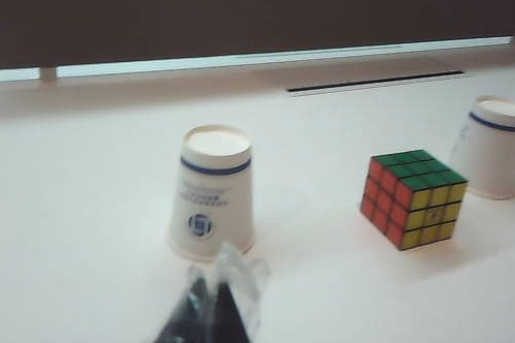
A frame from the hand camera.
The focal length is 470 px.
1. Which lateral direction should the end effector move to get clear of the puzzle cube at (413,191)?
left
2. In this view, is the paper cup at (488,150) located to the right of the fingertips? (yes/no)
yes
